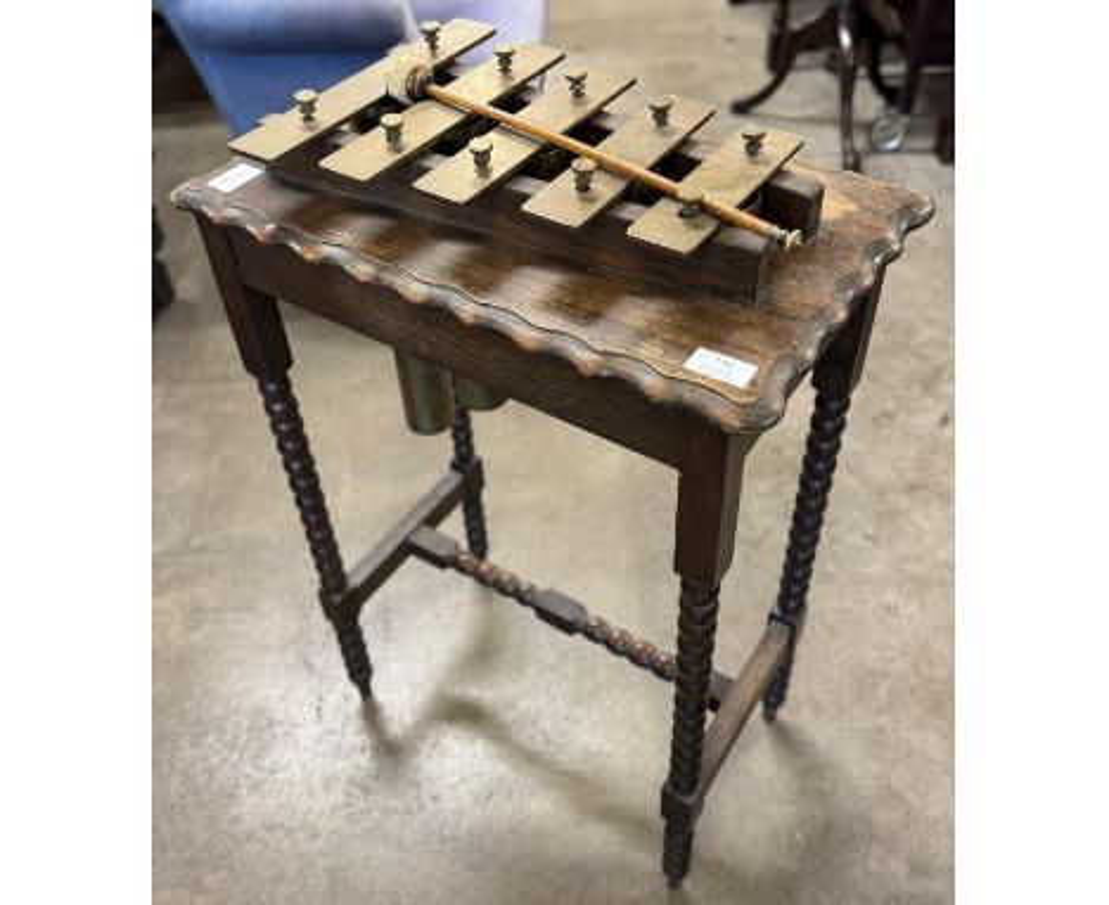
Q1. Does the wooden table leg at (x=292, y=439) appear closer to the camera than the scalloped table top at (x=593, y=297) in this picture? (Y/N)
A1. N

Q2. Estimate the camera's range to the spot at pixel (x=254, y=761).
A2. 185.3 cm

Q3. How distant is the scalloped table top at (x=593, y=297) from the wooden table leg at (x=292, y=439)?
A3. 46.6 cm

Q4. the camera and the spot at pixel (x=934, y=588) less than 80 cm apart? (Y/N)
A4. N

